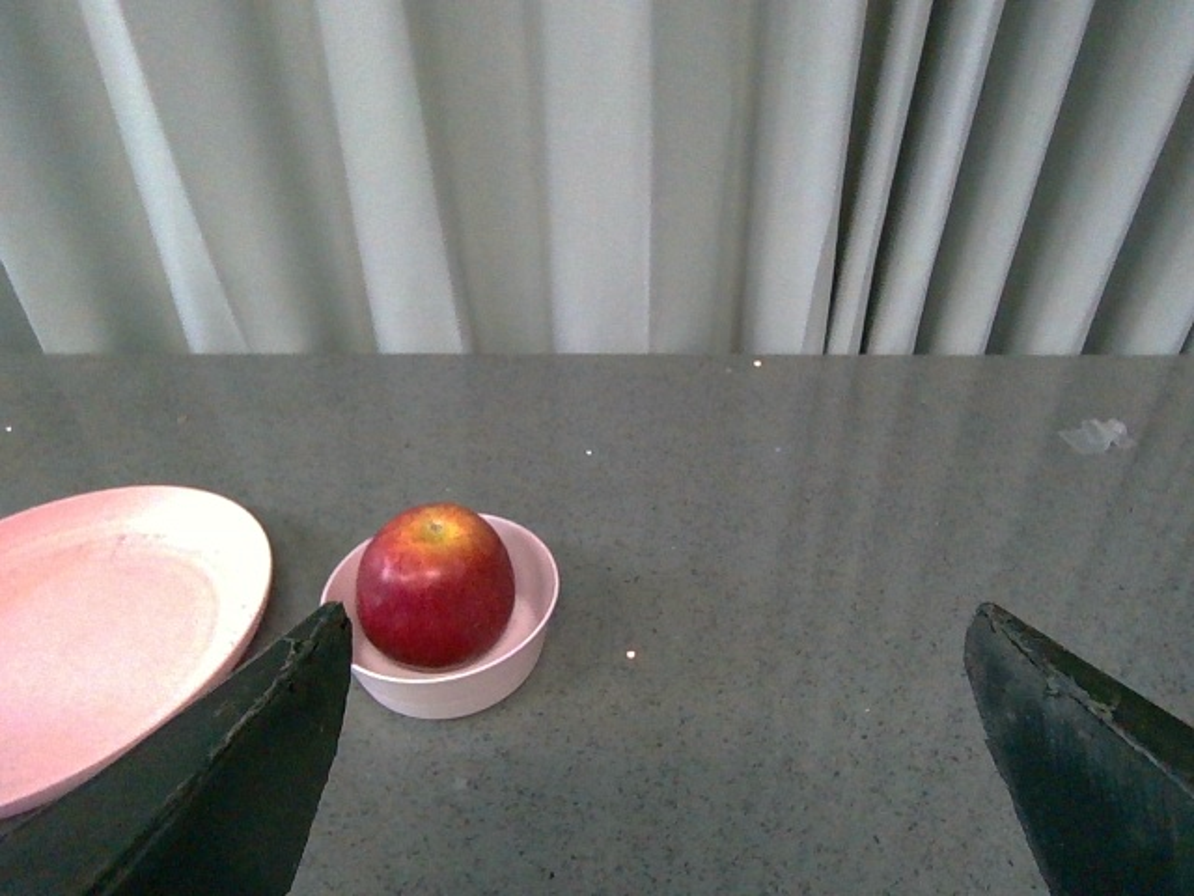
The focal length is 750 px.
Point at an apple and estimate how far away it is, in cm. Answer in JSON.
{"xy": [437, 574], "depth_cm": 34.3}
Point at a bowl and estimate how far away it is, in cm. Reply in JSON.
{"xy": [458, 691], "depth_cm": 35.2}
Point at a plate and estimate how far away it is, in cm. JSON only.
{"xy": [135, 588], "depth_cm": 43.8}
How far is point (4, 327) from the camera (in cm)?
73.0
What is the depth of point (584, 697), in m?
0.376
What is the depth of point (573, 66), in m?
0.574
